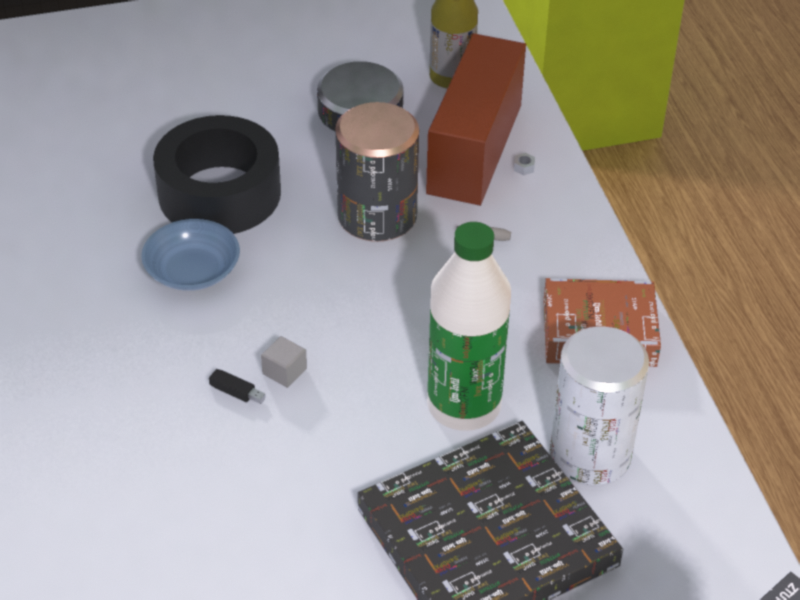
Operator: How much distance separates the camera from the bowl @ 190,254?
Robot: 143 cm
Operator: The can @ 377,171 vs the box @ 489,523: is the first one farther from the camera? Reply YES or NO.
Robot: YES
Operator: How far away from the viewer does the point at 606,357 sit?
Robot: 119 cm
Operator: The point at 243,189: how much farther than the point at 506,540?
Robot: 24 cm
